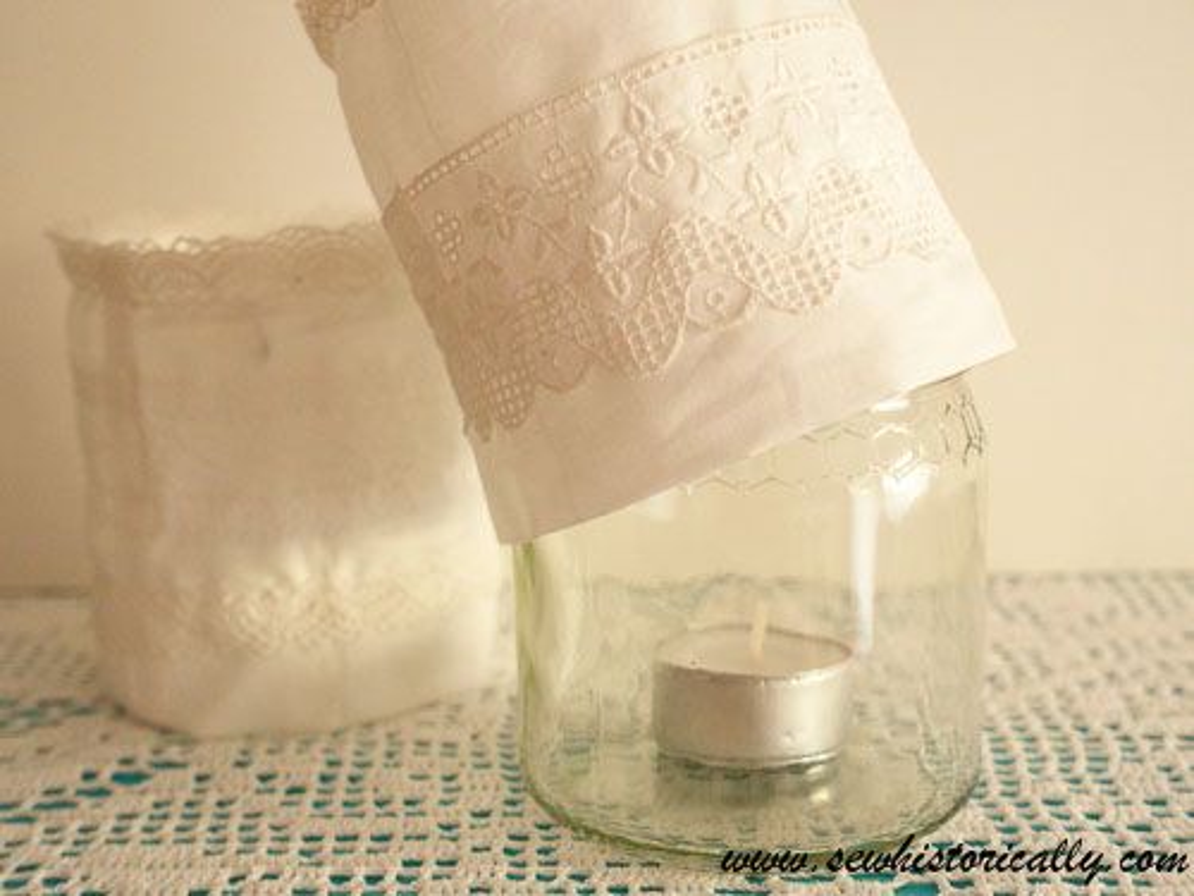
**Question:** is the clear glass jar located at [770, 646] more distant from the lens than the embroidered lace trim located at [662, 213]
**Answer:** Yep

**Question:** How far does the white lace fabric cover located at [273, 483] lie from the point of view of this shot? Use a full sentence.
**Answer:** The camera sees the white lace fabric cover located at [273, 483] at a depth of 51.3 cm.

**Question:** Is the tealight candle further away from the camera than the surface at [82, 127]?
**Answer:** Nope

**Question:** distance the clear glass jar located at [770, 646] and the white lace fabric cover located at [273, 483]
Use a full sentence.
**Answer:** The distance of the clear glass jar located at [770, 646] from the white lace fabric cover located at [273, 483] is about 11.1 cm.

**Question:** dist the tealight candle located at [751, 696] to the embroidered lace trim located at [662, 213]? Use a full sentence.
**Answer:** A string stretched from the tealight candle located at [751, 696] to the embroidered lace trim located at [662, 213] would measure 10.0 cm.

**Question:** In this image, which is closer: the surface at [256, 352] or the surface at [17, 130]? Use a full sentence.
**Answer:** The nearer to the camera, of the surface at [256, 352] and the surface at [17, 130], is the surface at [256, 352].

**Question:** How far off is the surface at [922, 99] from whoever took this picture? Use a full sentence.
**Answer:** From where the picture was taken, the surface at [922, 99] is about 61.0 cm away.

